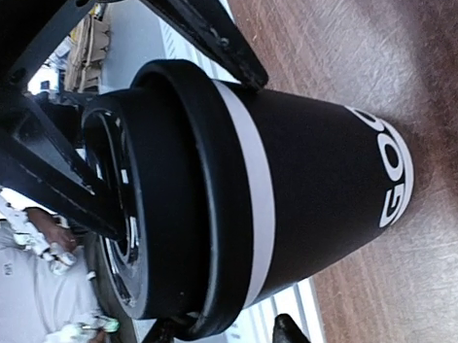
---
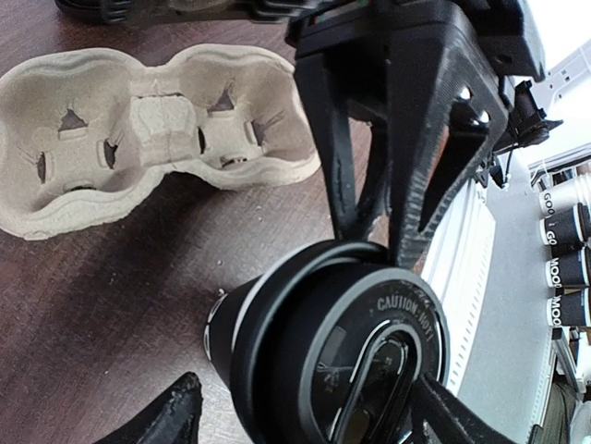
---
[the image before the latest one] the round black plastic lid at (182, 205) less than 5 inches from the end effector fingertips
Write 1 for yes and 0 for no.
1
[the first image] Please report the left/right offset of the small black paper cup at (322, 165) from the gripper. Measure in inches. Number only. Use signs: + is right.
+1
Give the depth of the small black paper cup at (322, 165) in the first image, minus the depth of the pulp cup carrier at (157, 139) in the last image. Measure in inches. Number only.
-2
